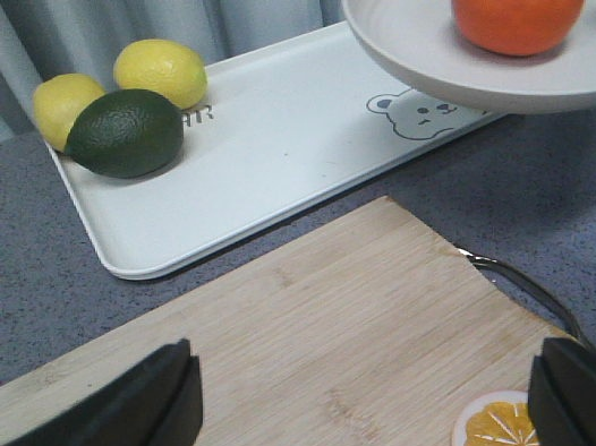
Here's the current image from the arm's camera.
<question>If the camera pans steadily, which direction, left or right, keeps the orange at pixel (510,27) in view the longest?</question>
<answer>Right.</answer>
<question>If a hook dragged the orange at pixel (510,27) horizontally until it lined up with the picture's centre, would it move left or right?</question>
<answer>Left.</answer>
